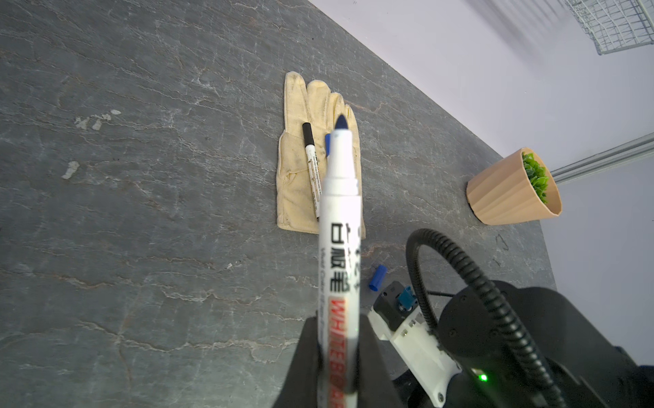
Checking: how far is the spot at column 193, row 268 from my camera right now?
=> Roughly 228 mm
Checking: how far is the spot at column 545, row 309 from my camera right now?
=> Roughly 124 mm
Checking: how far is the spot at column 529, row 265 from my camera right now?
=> Roughly 562 mm
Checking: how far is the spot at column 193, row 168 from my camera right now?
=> Roughly 258 mm
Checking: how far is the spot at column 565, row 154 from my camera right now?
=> Roughly 679 mm
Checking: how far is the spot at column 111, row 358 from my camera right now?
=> Roughly 182 mm
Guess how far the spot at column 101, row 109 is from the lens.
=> Roughly 234 mm
